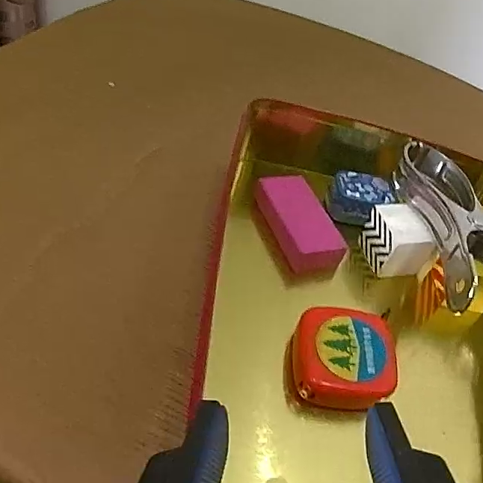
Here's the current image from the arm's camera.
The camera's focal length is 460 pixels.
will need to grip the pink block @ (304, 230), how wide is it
3.3 centimetres
